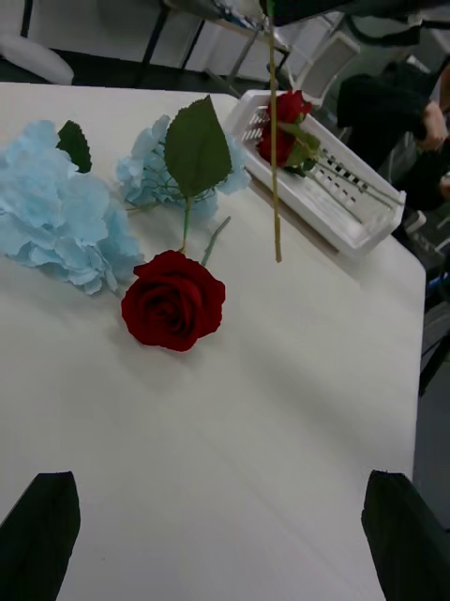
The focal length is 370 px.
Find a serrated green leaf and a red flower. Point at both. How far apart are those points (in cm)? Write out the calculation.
Serrated green leaf: pixel (196, 148), depth: about 43.1 cm
Red flower: pixel (171, 299), depth: about 31.7 cm
Difference across the image: about 17.8 cm
Depth difference = 43.1 - 31.7 = 11.4 cm
Distance = sqrt(difference across the image^2 + depth difference^2) = sqrt(17.8^2 + 11.4^2) = 21.1 cm
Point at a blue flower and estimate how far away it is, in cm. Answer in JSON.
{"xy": [44, 209], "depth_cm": 30.2}
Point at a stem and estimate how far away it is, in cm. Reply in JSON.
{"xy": [215, 237], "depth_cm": 51.9}
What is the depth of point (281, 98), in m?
0.735
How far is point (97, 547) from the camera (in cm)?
22.9
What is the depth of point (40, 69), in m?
1.920
